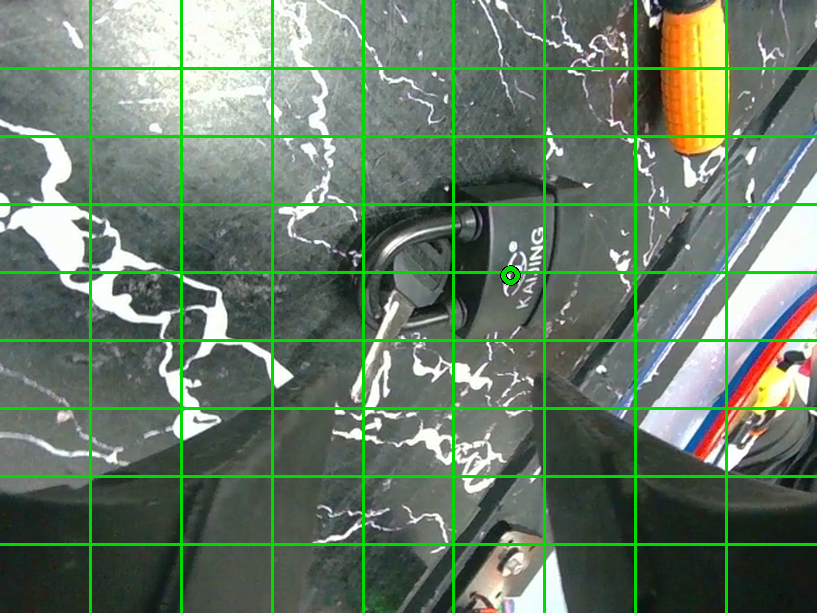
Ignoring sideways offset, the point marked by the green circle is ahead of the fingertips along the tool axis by 4.8 centimeters.
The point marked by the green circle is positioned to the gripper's right.
